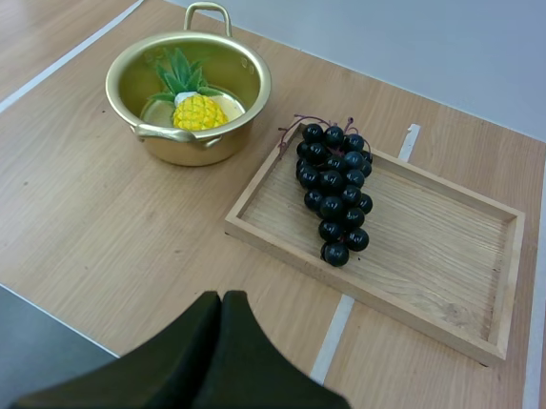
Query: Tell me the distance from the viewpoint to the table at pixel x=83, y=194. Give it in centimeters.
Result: 37.0 cm or so.
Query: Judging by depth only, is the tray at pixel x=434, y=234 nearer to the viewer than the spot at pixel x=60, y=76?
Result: yes
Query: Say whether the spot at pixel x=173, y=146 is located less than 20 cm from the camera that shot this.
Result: no
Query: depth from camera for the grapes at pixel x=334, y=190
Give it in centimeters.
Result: Approximately 33.4 cm.
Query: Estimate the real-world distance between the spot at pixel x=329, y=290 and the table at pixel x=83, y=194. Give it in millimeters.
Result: My estimate is 262 mm.
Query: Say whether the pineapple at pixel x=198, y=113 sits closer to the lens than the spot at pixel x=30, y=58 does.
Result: yes
